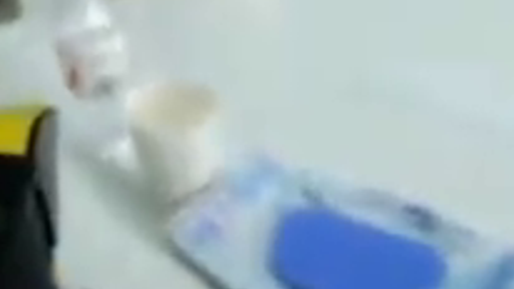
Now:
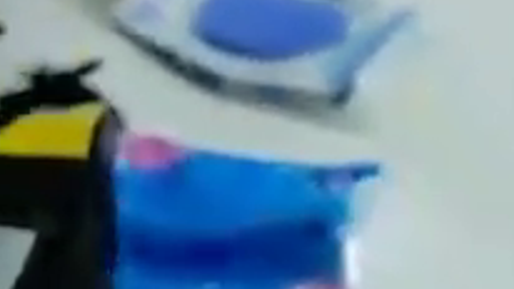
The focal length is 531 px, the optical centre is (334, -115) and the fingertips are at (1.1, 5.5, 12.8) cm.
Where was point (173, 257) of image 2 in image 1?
out of view
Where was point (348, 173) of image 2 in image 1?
out of view
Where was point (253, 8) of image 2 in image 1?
[336, 245]
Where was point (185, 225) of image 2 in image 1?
out of view
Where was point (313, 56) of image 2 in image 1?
out of view
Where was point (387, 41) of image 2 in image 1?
out of view
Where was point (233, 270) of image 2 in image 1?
out of view
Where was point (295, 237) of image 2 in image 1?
out of view
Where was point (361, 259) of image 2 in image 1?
out of view
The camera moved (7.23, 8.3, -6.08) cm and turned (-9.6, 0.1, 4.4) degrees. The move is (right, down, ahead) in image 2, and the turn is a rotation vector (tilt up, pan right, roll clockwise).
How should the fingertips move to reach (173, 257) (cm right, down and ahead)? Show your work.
In image 1: out of view, so can't triangulate
Depth by eye ≈ 16.7 cm
Right of the camera ≈ -6.5 cm
Down from the camera ≈ 15.0 cm
From the fingertips = (right, down, depth) − fingertips = (-6.5, 15.0, 16.7) − (1.1, 5.5, 12.8) = (-7.6, 9.5, 3.9) cm
Between the fingers? no
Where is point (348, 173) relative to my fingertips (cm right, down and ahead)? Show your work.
In image 1: out of view, so can't triangulate
Depth by eye ≈ 21.1 cm
Right of the camera ≈ 0.6 cm
Down from the camera ≈ 12.8 cm
From the fingertips = (right, down, depth) − fingertips = (0.6, 12.8, 21.1) − (1.1, 5.5, 12.8) = (-0.5, 7.3, 8.3) cm
Between the fingers? no
